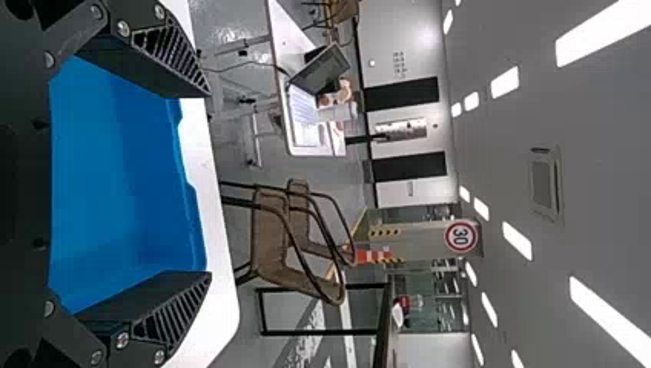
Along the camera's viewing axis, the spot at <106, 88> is 41 centimeters out.
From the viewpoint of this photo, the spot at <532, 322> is 504 centimeters away.
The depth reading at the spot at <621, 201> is 267 centimeters.
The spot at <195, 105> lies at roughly 58 centimeters from the camera.
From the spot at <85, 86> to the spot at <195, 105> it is 20 centimeters.
